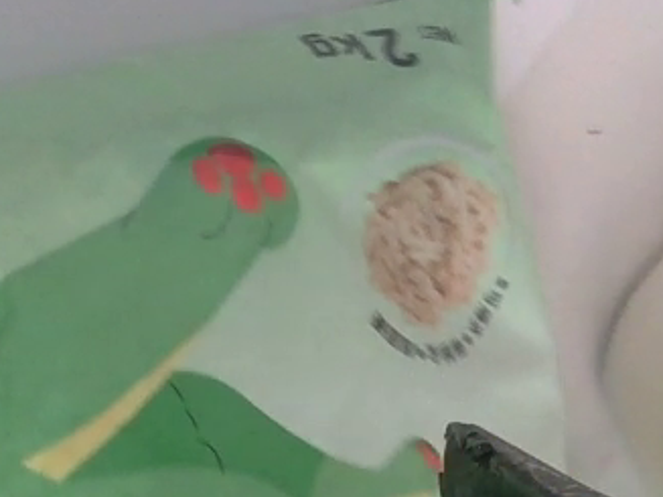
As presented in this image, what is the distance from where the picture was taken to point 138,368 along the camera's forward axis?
165 mm

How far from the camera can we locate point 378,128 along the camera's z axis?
195mm

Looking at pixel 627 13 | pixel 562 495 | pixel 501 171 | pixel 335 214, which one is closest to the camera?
pixel 562 495

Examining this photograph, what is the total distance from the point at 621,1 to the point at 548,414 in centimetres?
15.6

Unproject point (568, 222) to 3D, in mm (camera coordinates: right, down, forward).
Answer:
(81, -8, 325)

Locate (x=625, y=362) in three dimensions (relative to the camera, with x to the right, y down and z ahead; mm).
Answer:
(105, 42, 332)

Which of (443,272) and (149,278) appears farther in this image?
(443,272)

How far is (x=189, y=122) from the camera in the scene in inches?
7.12

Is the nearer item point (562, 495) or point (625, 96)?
point (562, 495)

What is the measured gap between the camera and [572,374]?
1.157 ft

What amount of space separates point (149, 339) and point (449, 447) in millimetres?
60

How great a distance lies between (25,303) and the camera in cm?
16.2

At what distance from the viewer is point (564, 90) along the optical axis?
0.999 feet

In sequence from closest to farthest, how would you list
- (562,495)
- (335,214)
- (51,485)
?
(562,495) < (51,485) < (335,214)

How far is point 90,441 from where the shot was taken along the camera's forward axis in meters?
0.163

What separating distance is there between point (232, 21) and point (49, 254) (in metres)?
0.106

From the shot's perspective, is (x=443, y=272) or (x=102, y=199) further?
(x=443, y=272)

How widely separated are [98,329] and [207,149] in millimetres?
43

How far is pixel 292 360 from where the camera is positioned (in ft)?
0.577

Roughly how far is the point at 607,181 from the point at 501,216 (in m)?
0.130

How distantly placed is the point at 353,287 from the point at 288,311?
16 mm

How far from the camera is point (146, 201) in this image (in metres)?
0.172

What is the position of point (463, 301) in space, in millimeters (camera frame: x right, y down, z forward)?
(28, 12, 199)
